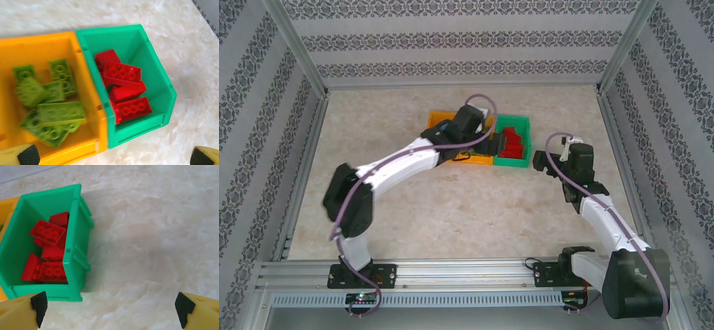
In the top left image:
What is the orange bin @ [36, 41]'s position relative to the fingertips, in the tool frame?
10.6 cm left, 4.7 cm up, 15.1 cm forward
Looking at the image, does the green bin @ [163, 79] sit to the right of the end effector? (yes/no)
Yes
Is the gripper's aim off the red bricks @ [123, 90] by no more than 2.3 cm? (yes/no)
No
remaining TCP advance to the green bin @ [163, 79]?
16.9 cm
